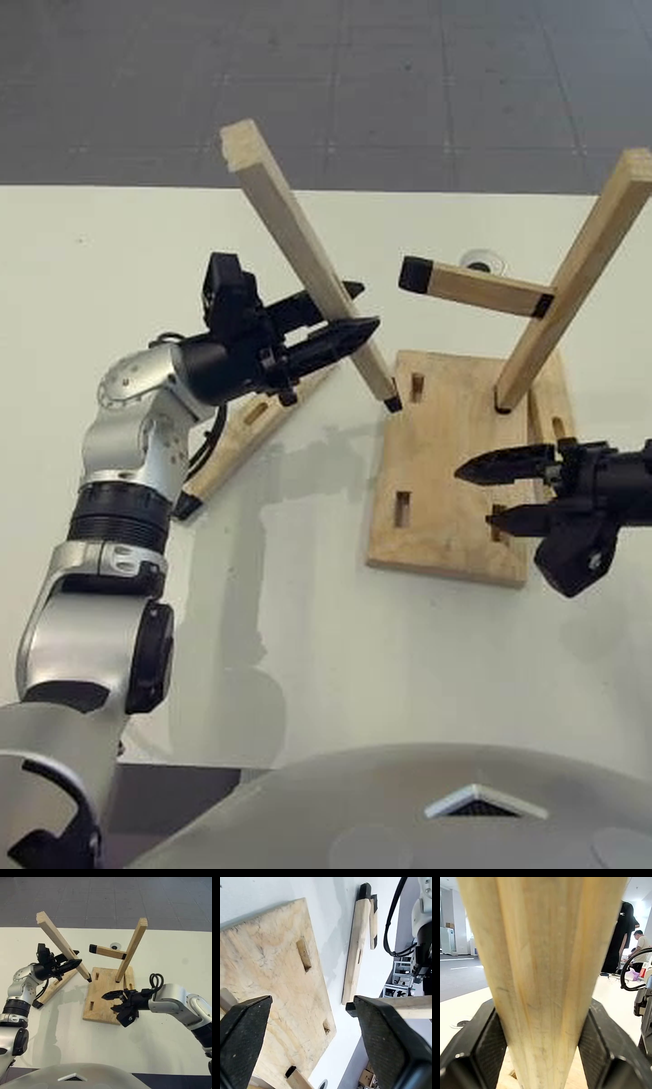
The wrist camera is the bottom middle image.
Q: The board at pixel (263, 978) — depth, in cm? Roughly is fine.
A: About 11 cm.
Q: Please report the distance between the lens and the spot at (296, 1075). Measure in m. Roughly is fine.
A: About 0.18 m.
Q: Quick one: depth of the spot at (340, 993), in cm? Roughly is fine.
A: About 31 cm.
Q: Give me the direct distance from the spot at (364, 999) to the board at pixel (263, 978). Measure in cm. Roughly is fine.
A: About 8 cm.
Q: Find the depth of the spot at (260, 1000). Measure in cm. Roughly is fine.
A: About 8 cm.
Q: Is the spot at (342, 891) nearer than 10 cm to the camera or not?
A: No.
